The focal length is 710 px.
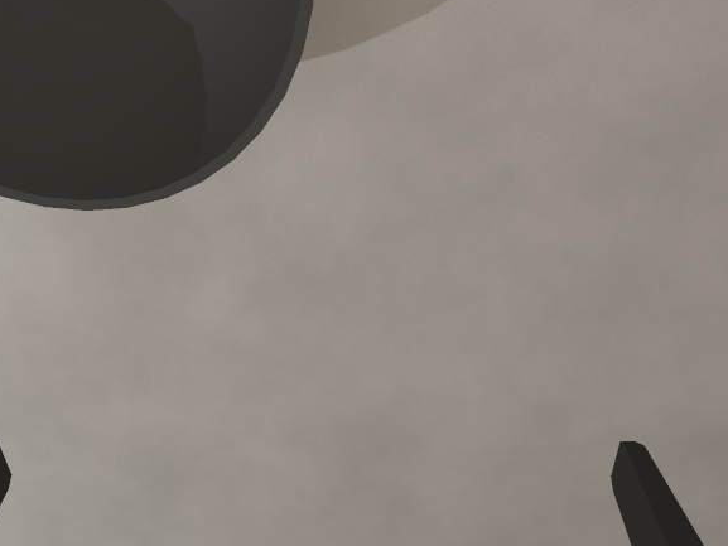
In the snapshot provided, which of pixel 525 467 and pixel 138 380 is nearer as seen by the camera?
pixel 138 380

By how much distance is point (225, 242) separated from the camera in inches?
10.06

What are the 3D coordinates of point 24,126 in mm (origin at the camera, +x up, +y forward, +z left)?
(42, 203, 97)

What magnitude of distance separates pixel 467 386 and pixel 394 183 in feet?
0.313

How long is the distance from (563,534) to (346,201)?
0.200 meters

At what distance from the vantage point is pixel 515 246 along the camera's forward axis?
0.835 ft

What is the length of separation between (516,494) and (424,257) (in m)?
0.133

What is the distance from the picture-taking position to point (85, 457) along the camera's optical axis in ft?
1.032

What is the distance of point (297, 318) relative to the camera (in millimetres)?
273

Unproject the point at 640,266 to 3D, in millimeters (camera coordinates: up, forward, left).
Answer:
(2, 258, -100)

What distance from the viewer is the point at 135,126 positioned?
20.8 centimetres

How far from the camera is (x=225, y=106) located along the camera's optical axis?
198mm

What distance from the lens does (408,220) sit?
0.250m

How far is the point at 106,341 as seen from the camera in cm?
28.0

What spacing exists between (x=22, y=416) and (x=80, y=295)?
7.4cm

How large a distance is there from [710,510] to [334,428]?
177 millimetres

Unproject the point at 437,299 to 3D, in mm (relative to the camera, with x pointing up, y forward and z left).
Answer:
(-10, 267, -27)

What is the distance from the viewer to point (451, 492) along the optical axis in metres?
0.322

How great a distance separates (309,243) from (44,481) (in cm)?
17.8
